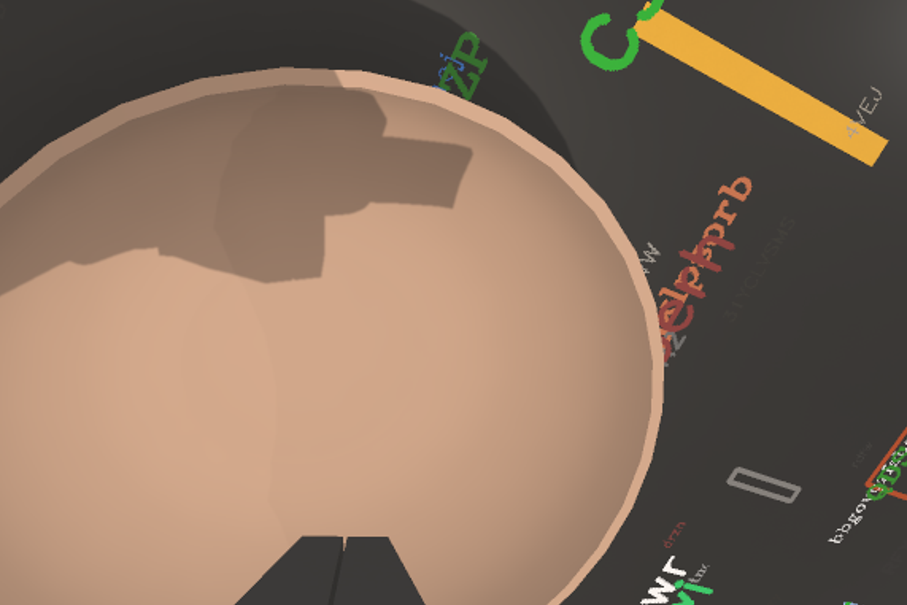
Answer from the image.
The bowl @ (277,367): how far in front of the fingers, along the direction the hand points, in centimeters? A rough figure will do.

9 centimeters

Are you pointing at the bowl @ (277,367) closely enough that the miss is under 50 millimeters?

yes

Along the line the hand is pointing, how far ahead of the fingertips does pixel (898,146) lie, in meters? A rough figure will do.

0.12 meters

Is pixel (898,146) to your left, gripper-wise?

no

